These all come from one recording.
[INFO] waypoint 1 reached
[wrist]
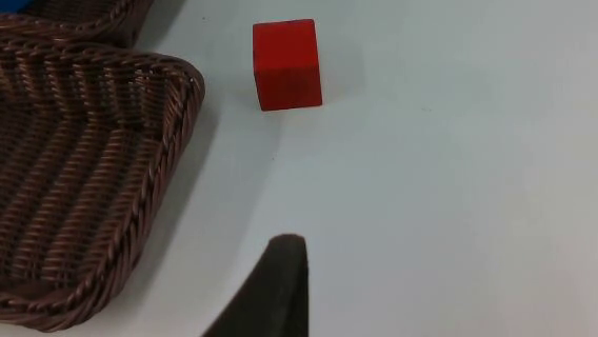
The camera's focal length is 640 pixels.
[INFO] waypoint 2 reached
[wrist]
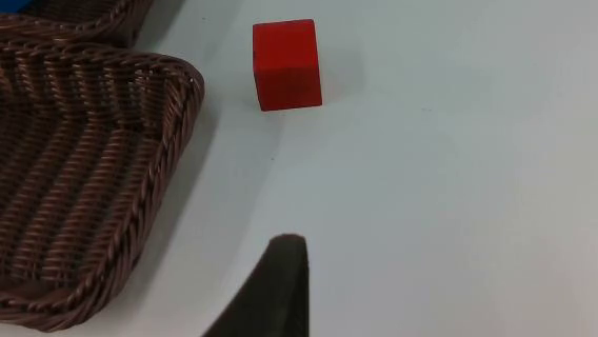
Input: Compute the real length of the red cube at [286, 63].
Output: 68 mm
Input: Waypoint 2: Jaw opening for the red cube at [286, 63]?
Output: 48 mm
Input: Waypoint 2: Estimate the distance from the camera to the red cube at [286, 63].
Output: 464 mm
